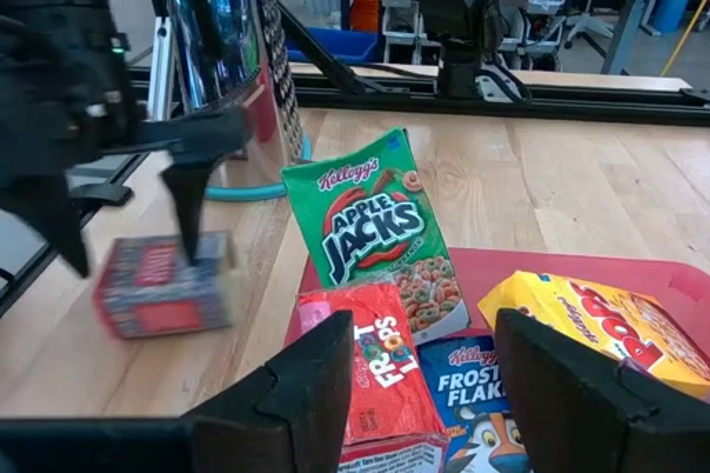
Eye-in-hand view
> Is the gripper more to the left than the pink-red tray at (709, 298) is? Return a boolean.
true
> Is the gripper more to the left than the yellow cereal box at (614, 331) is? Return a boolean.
true
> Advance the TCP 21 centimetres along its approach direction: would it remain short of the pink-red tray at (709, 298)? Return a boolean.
false
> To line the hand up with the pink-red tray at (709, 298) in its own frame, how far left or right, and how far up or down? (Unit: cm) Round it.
Move 19 centimetres to the right and 7 centimetres down.
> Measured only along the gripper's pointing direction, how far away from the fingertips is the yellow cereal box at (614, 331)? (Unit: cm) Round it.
Looks like 11 centimetres.
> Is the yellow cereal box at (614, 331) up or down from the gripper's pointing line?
It's down.
